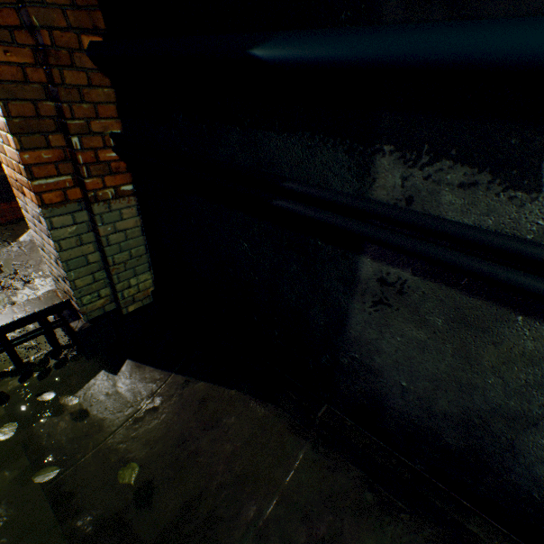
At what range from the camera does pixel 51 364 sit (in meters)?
2.78

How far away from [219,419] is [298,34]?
7.69 ft

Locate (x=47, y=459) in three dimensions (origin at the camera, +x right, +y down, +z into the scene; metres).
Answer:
(-1.65, 1.38, 2.10)

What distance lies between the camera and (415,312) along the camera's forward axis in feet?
4.21

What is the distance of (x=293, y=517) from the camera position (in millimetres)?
1749

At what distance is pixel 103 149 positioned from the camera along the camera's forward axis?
2139 millimetres

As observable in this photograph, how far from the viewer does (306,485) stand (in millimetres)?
1822

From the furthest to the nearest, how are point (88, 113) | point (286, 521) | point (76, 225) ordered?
point (76, 225) > point (88, 113) > point (286, 521)

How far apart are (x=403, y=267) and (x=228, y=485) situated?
6.02 ft

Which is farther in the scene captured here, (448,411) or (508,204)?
(448,411)

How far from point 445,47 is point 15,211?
416 inches

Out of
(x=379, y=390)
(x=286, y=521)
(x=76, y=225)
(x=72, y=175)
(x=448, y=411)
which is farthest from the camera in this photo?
(x=76, y=225)

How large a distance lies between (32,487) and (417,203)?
306cm

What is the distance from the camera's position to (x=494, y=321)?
3.57 ft

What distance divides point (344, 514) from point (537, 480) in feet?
3.35

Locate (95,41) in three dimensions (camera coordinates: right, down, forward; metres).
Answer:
(-1.09, -1.42, 1.82)

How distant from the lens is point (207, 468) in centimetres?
201

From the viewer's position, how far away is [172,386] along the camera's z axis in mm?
2458

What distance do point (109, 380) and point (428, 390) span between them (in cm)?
258

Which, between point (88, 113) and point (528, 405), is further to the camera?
point (88, 113)

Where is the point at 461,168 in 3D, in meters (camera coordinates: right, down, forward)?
(0.64, -0.34, 0.97)

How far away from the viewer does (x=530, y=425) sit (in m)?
1.15

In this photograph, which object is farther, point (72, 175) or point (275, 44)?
point (72, 175)
